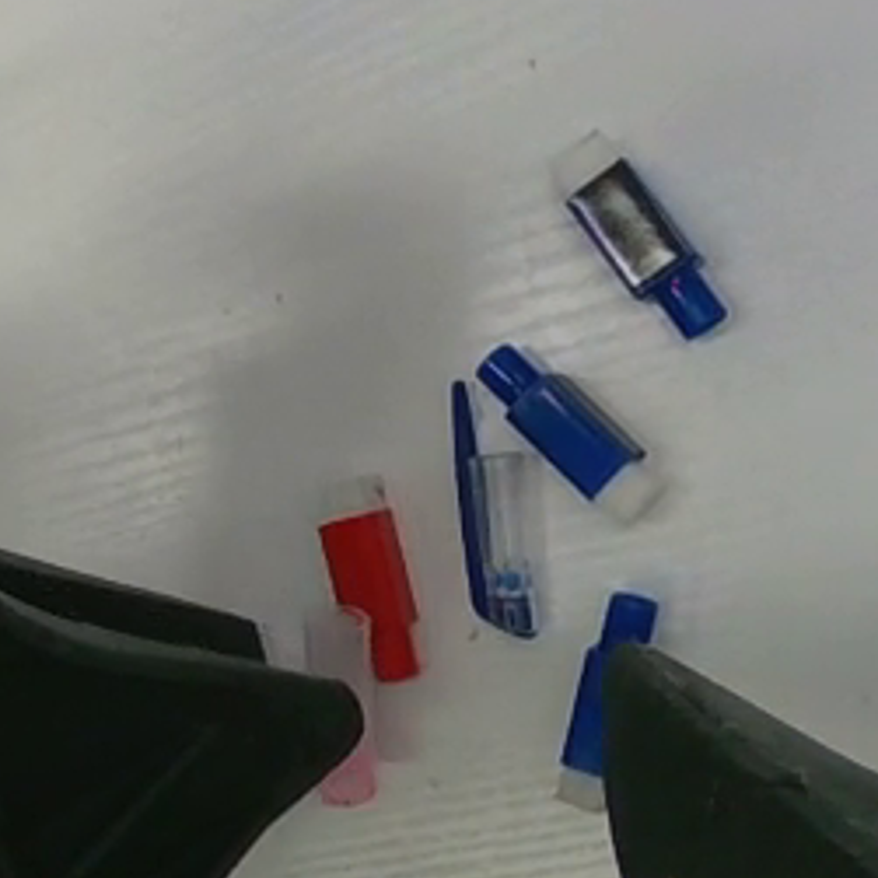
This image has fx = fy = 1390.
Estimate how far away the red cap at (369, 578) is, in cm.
28.5
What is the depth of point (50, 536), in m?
0.320
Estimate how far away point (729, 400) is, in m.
0.248
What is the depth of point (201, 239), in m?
0.295
